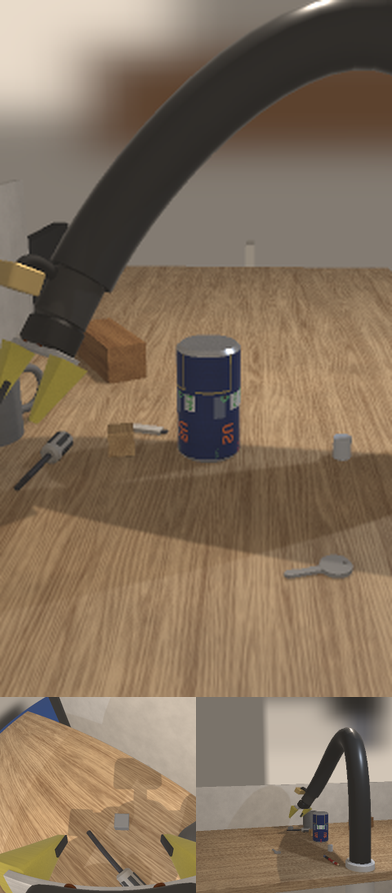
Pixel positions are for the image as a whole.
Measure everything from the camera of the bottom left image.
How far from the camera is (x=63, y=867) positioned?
17.3 centimetres

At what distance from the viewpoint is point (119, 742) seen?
54.5cm

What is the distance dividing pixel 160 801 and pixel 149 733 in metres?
0.299

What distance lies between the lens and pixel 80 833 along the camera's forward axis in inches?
7.52

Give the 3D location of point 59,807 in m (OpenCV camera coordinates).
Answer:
(-0.065, 0.020, 0.219)

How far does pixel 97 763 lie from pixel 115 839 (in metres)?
0.141

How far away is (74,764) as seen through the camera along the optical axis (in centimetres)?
25.6

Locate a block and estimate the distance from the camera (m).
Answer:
(121, 822), 0.166 m

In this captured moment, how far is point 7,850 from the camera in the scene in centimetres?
20.5

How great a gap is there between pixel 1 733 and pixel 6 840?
524 millimetres

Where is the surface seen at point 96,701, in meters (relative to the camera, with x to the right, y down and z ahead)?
(-0.020, -0.364, 0.437)

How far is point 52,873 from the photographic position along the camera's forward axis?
171 mm

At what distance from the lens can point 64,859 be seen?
0.178 metres

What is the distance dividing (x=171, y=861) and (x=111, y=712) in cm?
49.3

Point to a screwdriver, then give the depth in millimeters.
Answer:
(124, 875), 134 millimeters

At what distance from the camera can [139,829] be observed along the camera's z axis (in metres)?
0.174
